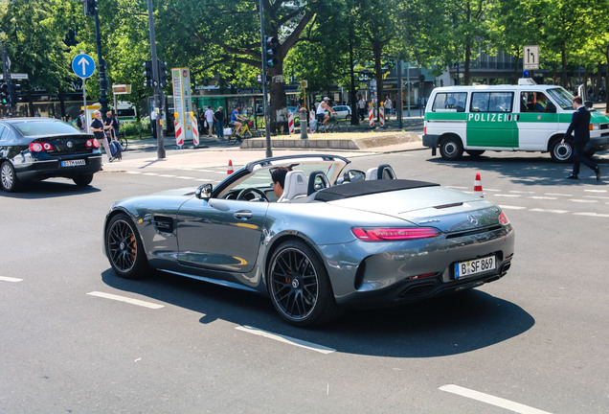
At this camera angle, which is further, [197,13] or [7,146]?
[197,13]

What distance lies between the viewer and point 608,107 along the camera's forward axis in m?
36.0

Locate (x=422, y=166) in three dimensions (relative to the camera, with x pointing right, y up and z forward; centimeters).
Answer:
(316, 109, 1883)

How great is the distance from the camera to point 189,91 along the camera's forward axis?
33.0m

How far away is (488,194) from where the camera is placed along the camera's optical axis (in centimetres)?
1336

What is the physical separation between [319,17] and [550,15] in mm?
10799

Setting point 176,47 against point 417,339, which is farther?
point 176,47

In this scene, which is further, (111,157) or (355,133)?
(355,133)

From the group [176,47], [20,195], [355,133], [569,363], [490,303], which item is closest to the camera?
[569,363]

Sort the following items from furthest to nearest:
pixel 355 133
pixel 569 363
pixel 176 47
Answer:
pixel 176 47
pixel 355 133
pixel 569 363

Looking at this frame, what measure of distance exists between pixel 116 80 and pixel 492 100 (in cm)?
3953

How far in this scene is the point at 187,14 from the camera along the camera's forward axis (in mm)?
32781

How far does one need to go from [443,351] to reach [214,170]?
15.3 meters

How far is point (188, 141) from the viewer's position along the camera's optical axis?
35594mm

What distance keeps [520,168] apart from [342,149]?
800cm

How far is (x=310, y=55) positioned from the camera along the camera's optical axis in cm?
4238

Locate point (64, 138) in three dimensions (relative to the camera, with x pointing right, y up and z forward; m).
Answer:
(-5.13, 1.46, 15.04)

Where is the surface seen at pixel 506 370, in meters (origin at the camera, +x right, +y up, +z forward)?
(1.24, -1.01, 4.33)

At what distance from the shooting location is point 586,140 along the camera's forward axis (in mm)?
14977

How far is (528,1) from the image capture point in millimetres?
32031

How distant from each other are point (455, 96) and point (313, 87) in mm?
28880

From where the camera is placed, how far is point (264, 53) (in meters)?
23.4

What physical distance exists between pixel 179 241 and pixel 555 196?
8510 mm
